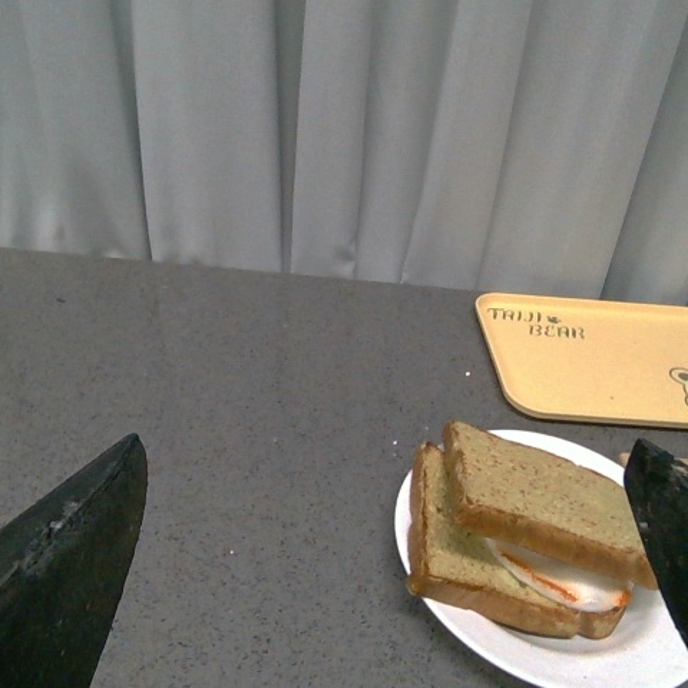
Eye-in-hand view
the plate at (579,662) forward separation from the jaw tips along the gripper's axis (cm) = 10.8
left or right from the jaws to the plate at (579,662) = right
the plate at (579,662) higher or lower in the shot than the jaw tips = lower
